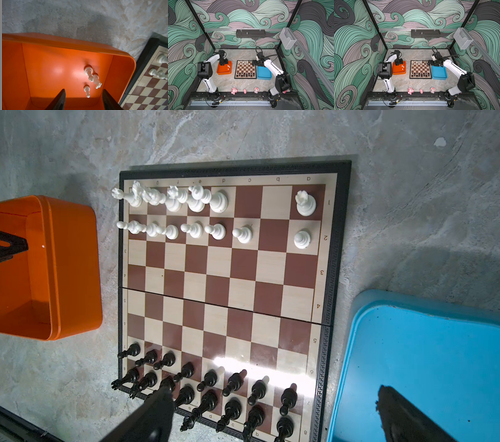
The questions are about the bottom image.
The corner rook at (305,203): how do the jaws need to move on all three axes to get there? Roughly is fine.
29 millimeters right / 63 millimeters up / 124 millimeters forward
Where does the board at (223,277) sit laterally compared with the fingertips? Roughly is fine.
55 millimeters left
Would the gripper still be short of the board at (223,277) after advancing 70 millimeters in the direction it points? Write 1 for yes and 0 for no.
1
